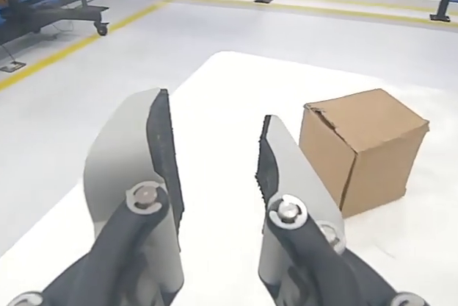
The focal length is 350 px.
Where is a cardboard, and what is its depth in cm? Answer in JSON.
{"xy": [361, 142], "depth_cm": 28.7}
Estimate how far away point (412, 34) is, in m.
2.366
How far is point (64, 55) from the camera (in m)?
2.152
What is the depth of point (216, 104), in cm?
49.0
